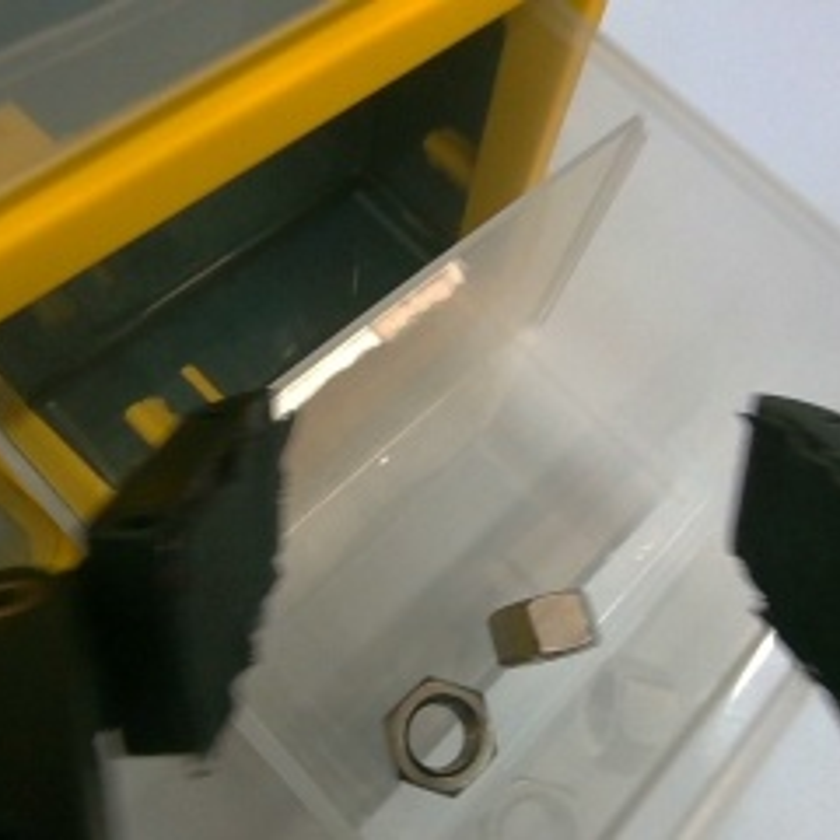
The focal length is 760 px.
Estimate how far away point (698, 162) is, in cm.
13.6
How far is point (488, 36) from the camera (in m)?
0.150
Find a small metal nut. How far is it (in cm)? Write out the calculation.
Pixel: (442, 778)
Edges: (399, 777), (481, 696)
Size in pixels = √((481 - 399)² + (777 - 696)²) = 115 px
Actual size ≈ 2.2 cm
Depth = focal length · actual size / size in pixels = 760 · 2.2 / 115 = 14.5 cm
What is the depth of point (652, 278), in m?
0.162
